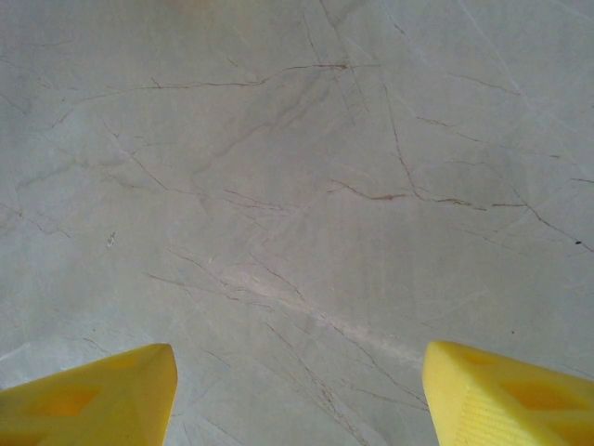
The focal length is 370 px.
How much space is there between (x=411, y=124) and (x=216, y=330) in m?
0.13

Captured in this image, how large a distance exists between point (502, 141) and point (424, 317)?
0.226 feet

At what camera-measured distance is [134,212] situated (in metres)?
0.20

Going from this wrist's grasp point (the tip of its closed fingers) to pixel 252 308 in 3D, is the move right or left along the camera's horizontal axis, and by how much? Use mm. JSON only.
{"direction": "left", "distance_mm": 20}

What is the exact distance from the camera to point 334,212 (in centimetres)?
15.0

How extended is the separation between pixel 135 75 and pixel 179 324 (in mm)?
133

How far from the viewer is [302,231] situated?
15.8 cm

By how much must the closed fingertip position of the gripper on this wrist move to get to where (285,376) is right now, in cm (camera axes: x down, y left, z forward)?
(3.6, 0.5, 7.7)

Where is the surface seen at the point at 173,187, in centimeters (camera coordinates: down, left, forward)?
(-1.9, 6.1, 18.6)

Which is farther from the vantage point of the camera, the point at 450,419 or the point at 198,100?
the point at 198,100

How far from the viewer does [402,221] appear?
5.47 inches

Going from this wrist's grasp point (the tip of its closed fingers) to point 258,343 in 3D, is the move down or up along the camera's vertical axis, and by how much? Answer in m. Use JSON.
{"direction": "down", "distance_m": 0.022}

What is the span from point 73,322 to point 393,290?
207 millimetres

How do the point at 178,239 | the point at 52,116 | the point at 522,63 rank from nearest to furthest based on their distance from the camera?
1. the point at 522,63
2. the point at 178,239
3. the point at 52,116

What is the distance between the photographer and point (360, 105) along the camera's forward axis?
0.14 metres

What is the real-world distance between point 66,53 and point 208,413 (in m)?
0.22

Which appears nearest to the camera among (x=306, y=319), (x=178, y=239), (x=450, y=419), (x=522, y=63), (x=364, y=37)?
(x=450, y=419)

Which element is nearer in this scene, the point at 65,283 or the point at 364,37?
the point at 364,37

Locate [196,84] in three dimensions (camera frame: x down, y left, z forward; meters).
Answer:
(-0.066, 0.046, 0.172)

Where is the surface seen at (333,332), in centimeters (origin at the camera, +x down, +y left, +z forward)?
(4.6, -1.8, 15.7)

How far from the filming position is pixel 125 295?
0.690 feet

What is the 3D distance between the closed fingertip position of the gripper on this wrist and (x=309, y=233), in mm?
71

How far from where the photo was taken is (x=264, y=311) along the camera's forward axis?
0.559 feet

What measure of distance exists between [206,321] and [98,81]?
0.14m

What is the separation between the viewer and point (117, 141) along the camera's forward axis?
0.20 meters

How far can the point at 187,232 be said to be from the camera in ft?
0.61
